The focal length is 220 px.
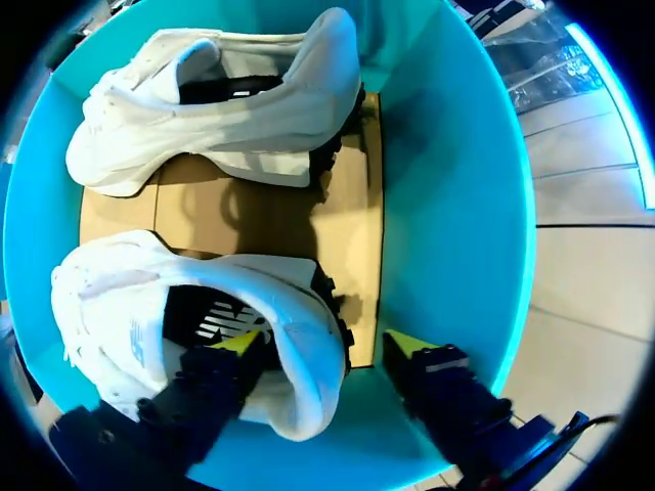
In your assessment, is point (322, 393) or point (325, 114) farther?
point (325, 114)

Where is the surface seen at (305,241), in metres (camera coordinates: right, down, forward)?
(-0.016, -0.007, 0.176)

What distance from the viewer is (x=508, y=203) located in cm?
6.3

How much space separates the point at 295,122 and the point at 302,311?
0.09 meters

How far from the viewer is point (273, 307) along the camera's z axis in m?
0.08

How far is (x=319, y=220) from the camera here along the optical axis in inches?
6.96

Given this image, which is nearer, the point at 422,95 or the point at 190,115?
the point at 190,115

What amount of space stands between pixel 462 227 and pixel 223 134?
0.13 meters

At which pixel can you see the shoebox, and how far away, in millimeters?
(353,235), 182 millimeters

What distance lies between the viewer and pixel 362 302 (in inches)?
7.29

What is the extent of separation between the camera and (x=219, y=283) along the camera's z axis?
0.08m

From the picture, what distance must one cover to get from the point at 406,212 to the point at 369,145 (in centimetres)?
7.9

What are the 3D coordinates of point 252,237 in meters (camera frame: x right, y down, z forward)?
(-0.060, -0.010, 0.168)

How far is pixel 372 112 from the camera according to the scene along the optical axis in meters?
0.18

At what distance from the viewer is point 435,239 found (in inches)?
4.54

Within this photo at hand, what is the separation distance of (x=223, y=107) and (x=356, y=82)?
6.6 cm

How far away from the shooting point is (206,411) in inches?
1.76

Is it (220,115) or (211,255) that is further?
(211,255)
